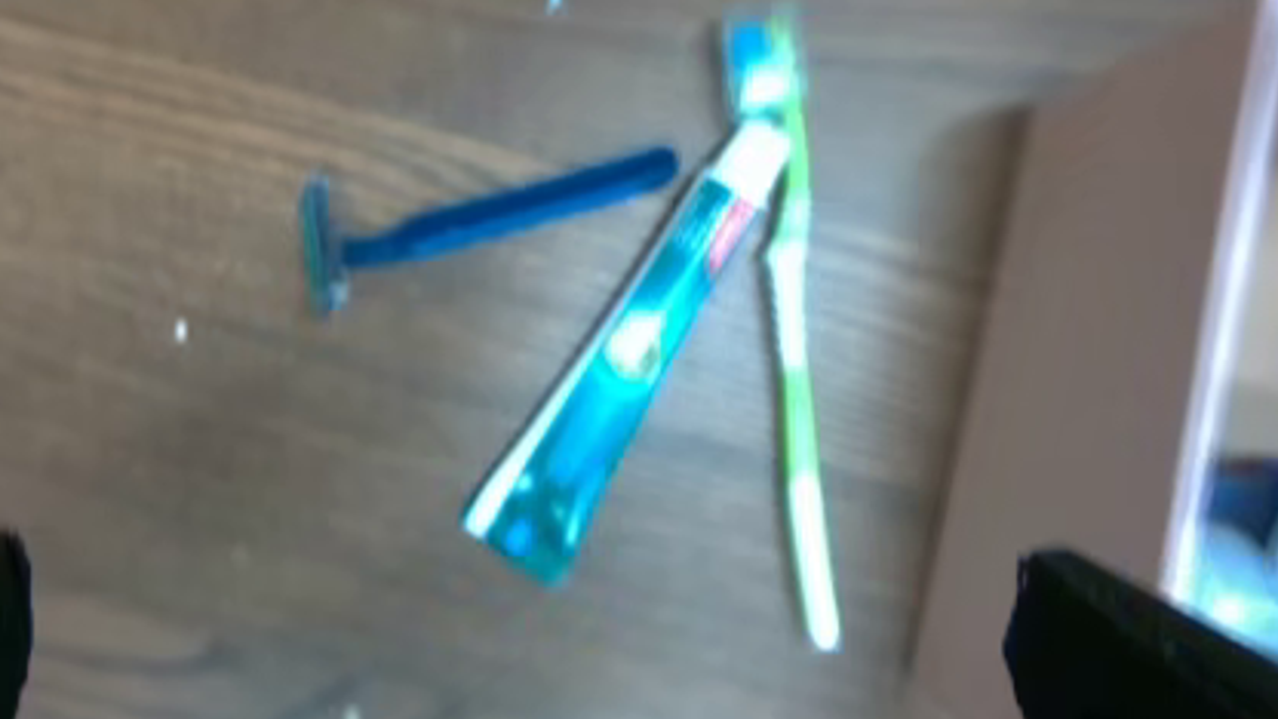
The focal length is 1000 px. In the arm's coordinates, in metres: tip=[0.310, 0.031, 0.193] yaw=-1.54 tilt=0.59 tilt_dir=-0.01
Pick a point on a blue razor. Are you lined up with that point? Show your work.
Blue razor: at (502, 213)
Where the gripper would land: (506, 434)
Error right in the image ≈ -0.002 m
Error up in the image ≈ 0.066 m
Image right, in the arm's axes = (cos(yaw), sin(yaw)) = (cos(-1.54), sin(-1.54)) = (0.031, -1.000)
Image up, in the arm's axes = (-sin(yaw), cos(yaw)) = (1.000, 0.031)
Move = error right × image right + error up × image up = -0.002 × (0.031, -1.000) + 0.066 × (1.000, 0.031) = (0.066, 0.004) m
Goal = tip + move = (0.310, 0.031) + (0.066, 0.004) = (0.376, 0.035) m
Distance to move = √(0.066² + 0.004²) = 0.066 m
Lined up (within 0.02 m)? 0.066 ≥ 0.02, so no
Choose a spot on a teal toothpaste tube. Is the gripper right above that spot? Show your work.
Teal toothpaste tube: at (529, 514)
Where the gripper would land: (506, 434)
Error right in the image ≈ 0.007 m
Error up in the image ≈ -0.022 m
Image right, in the arm's axes = (cos(yaw), sin(yaw)) = (cos(-1.54), sin(-1.54)) = (0.031, -1.000)
Image up, in the arm's axes = (-sin(yaw), cos(yaw)) = (1.000, 0.031)
Move = error right × image right + error up × image up = 0.007 × (0.031, -1.000) + (-0.022) × (1.000, 0.031) = (-0.022, -0.008) m
Goal = tip + move = (0.310, 0.031) + (-0.022, -0.008) = (0.288, 0.023) m
Distance to move = √((-0.022)² + (-0.008)²) = 0.023 m
Lined up (within 0.02 m)? 0.023 ≥ 0.02, so no
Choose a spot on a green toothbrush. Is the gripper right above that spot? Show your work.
Green toothbrush: at (760, 41)
Where the gripper would land: (506, 434)
Error right in the image ≈ 0.077 m
Error up in the image ≈ 0.120 m
Image right, in the arm's axes = (cos(yaw), sin(yaw)) = (cos(-1.54), sin(-1.54)) = (0.031, -1.000)
Image up, in the arm's axes = (-sin(yaw), cos(yaw)) = (1.000, 0.031)
Move = error right × image right + error up × image up = 0.077 × (0.031, -1.000) + 0.120 × (1.000, 0.031) = (0.122, -0.073) m
Goal = tip + move = (0.310, 0.031) + (0.122, -0.073) = (0.432, -0.042) m
Distance to move = √(0.122² + (-0.073)²) = 0.142 m
Lined up (within 0.02 m)? 0.142 ≥ 0.02, so no
